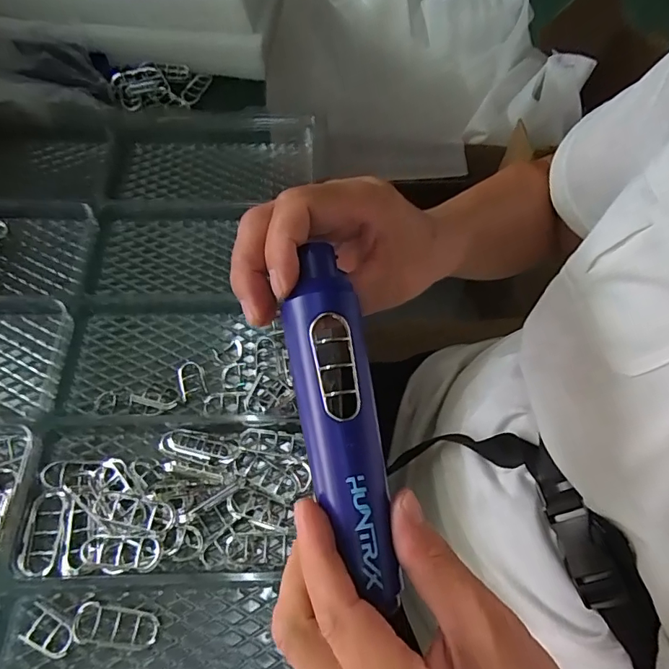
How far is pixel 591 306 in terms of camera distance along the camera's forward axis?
293 millimetres

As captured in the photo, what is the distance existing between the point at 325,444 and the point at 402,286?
101mm

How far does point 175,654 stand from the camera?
0.995ft

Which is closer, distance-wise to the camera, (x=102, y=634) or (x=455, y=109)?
(x=102, y=634)

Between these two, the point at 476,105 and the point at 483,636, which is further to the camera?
the point at 476,105

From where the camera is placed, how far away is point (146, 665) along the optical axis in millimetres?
299

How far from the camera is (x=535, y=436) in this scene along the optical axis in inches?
13.50

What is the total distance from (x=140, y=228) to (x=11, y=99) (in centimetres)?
19.5

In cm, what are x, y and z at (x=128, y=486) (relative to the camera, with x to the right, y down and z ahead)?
(-14.3, 10.5, 33.2)

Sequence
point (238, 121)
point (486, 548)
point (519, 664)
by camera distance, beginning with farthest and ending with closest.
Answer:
point (238, 121) → point (486, 548) → point (519, 664)

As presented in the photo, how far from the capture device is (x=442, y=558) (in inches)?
8.13

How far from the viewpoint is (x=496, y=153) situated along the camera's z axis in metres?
1.013

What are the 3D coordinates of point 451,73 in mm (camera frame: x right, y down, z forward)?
(257, -572, 1052)

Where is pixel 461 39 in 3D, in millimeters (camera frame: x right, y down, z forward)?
(282, -655, 1063)

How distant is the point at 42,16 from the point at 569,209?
0.604m

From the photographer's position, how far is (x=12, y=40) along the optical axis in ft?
1.747

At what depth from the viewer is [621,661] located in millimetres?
288

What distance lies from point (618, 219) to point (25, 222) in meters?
0.488

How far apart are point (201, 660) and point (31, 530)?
142mm

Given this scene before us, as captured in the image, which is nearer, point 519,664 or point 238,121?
point 519,664

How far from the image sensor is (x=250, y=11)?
51.5 cm

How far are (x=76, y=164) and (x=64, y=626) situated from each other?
420mm

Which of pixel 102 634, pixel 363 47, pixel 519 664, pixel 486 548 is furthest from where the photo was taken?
pixel 363 47
